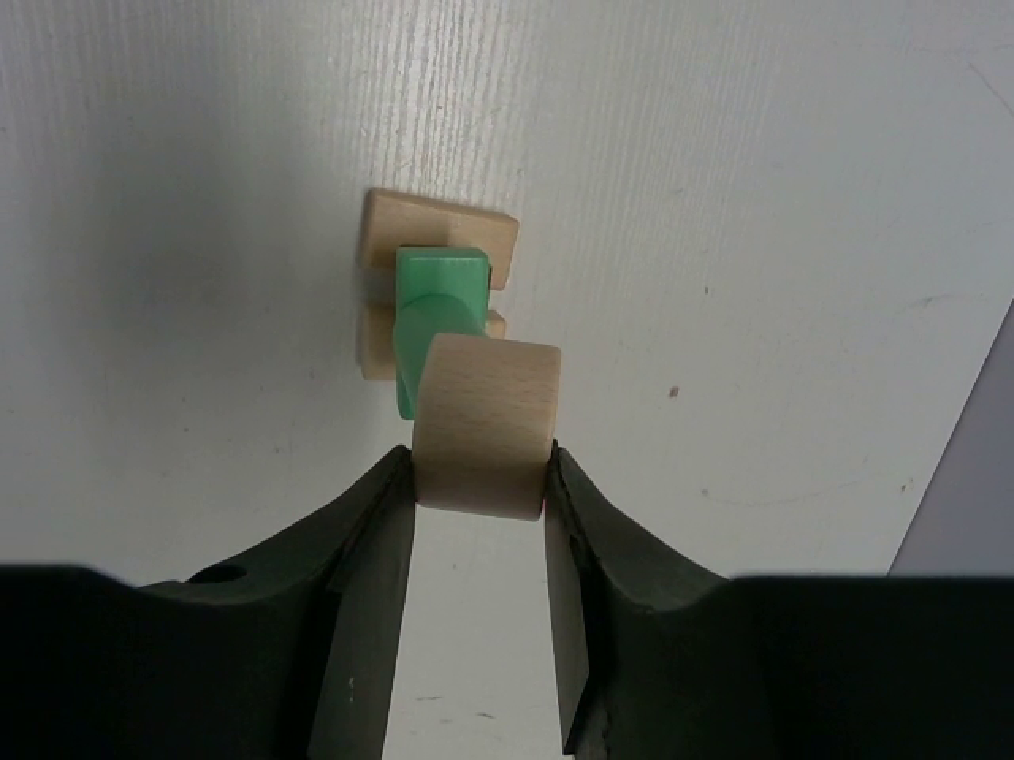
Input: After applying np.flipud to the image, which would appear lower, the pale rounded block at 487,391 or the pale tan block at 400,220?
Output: The pale tan block.
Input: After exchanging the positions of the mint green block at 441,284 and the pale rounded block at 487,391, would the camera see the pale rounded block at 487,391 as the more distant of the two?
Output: Yes.
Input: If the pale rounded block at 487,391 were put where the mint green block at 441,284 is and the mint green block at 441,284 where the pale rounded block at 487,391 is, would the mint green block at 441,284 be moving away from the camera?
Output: No.
